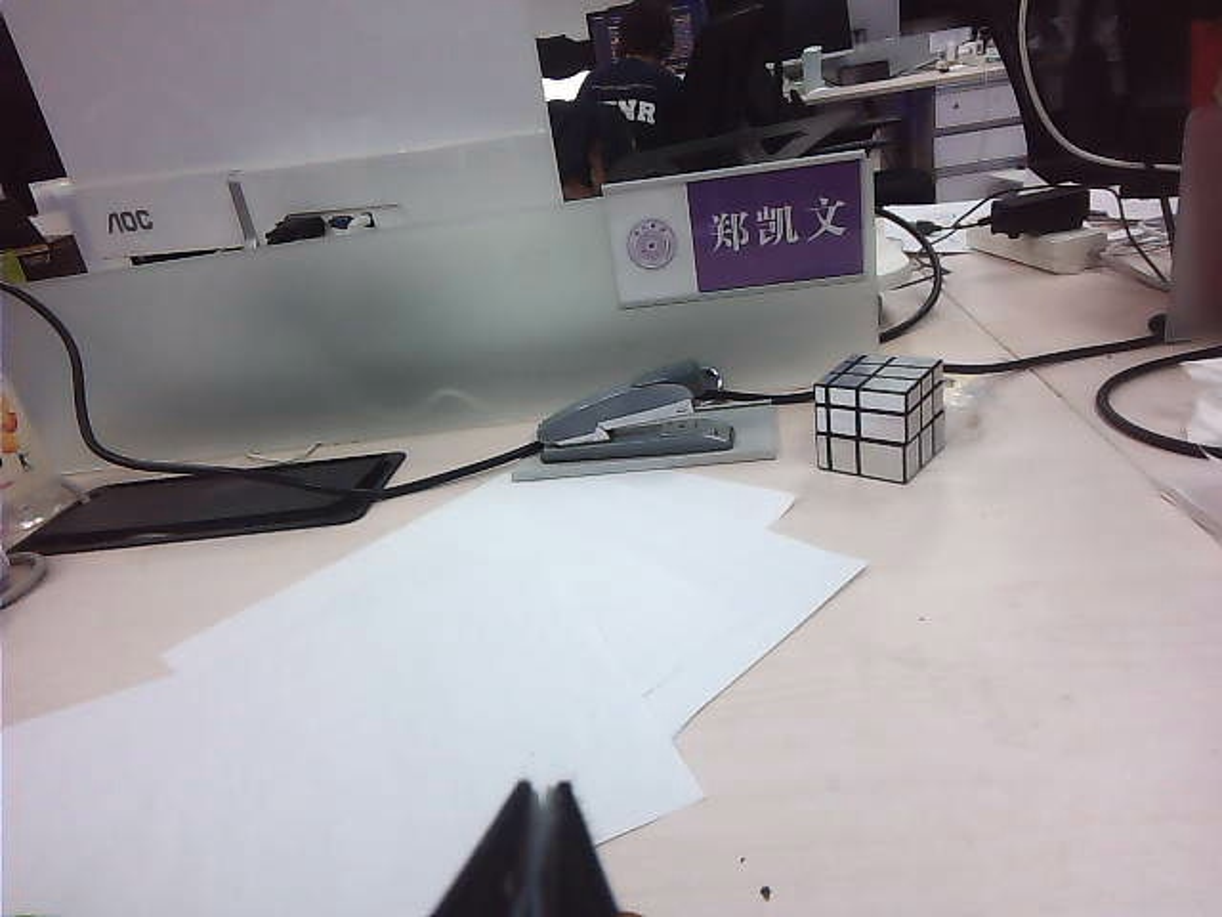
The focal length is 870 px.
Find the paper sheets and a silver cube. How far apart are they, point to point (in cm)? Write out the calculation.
Paper sheets: pixel (442, 690), depth ≈ 40.0 cm
Silver cube: pixel (879, 413), depth ≈ 50.5 cm
Gap across the image ≈ 26.7 cm
Depth gap = 50.5 − 40.0 = 10.5 cm
Distance = √(gap across the image² + depth gap²) = √(26.7² + 10.5²) = 28.7 cm
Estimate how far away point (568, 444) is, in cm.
60.9
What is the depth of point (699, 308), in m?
0.657
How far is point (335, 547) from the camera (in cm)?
55.4
